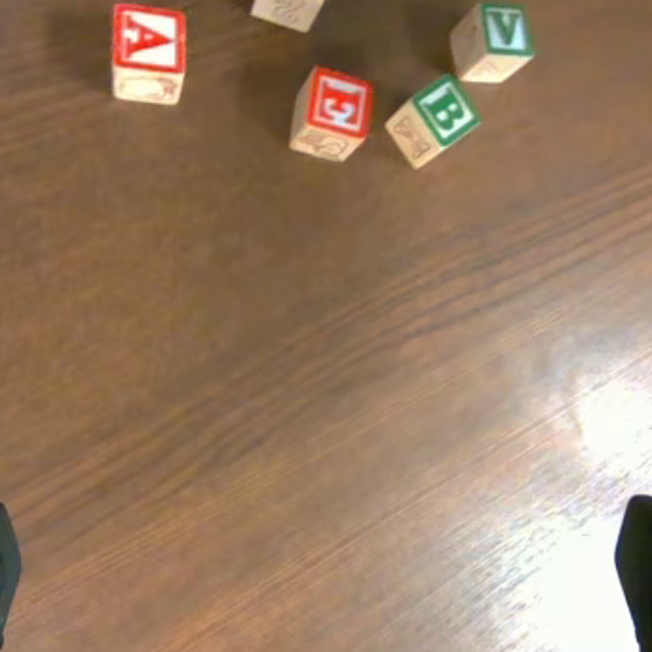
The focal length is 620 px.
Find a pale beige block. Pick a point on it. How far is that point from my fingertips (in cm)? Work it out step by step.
Where the fingertips would meet: at (315, 535), depth ≈ 9.5 cm
Pale beige block: at (409, 134), depth ≈ 31.7 cm
Ahead = object depth − fingertip depth = 31.7 − 9.5 = 22.2 cm
Right of the fingertips ≈ 4.6 cm
Down from the fingertips ≈ -12.8 cm
Straight-line distance = √(ahead² + right² + down²) = √(22.2² + 4.6² + (-12.8)²) = 26.0 cm
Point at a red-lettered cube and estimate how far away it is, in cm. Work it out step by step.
Position in the image: (149, 29)
Opposite edges: (113, 54), (185, 54)
Size in the image = 185 − 113 = 72 px
True size ≈ 3.0 cm
Distance = focal length × true size ÷ size in the image = 620 × 3.0 ÷ 72 = 25.8 cm
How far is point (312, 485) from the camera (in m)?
0.297
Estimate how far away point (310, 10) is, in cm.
30.2
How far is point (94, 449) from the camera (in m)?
0.269
